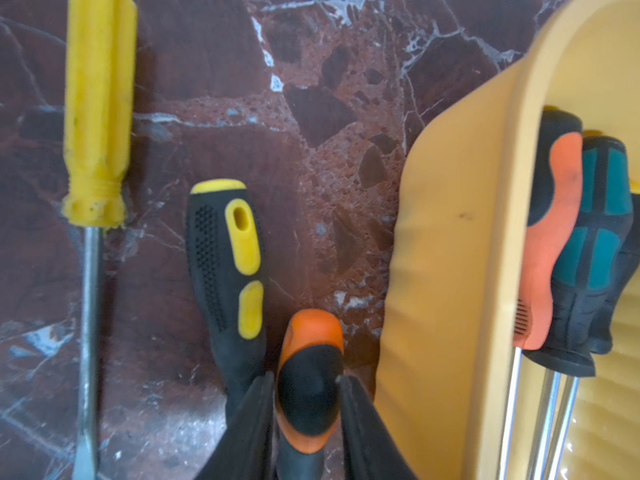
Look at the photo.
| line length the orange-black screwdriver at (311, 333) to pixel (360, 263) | 4 cm. |
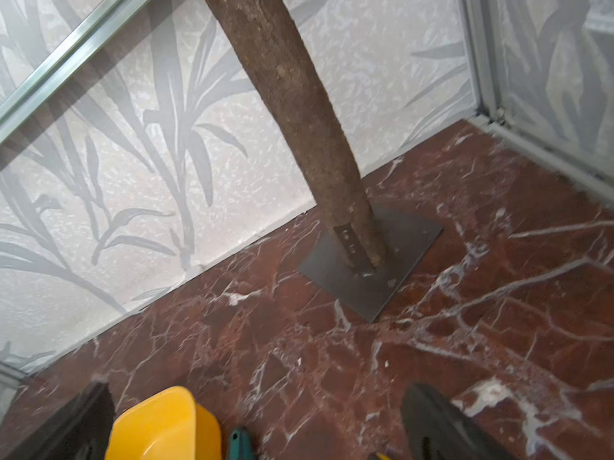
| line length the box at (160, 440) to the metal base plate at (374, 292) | 34 cm. |
